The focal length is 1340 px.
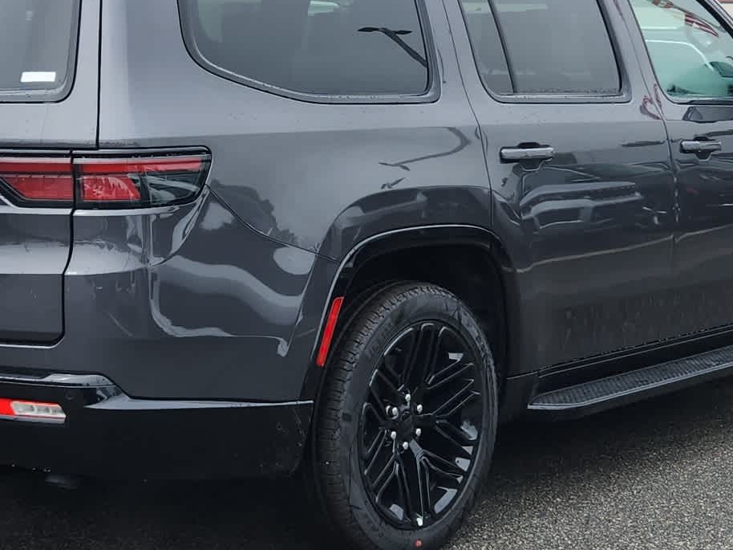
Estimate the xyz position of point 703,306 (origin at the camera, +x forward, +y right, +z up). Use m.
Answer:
(5.00, 1.24, -0.11)

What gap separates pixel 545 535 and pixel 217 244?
5.04 ft

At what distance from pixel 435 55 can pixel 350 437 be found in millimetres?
1188

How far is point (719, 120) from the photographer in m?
5.06

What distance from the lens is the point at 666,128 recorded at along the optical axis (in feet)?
15.7

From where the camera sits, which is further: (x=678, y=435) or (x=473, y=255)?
(x=678, y=435)

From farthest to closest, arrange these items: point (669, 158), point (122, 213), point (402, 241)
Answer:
point (669, 158), point (402, 241), point (122, 213)

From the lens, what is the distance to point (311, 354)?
3.51 meters

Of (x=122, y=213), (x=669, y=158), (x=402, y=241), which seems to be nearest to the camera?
(x=122, y=213)

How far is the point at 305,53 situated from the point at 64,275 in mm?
951

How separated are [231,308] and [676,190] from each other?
2058mm

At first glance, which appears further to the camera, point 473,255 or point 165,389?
point 473,255

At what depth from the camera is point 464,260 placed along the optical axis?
13.5 feet

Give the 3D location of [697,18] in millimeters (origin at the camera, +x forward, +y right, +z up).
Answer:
(5244, 1293, 1004)

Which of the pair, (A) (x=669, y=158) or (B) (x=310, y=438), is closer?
(B) (x=310, y=438)

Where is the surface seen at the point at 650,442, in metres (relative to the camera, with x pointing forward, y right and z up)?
(5.23, 1.09, -0.64)

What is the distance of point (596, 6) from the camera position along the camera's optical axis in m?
4.72

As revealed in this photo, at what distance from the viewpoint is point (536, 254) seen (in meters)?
4.19

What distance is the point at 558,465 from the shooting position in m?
4.90

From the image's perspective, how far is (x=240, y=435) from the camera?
11.2 feet

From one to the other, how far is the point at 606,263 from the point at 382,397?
1.07 m

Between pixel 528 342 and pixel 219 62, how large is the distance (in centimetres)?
144

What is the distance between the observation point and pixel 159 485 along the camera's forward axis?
15.2 ft
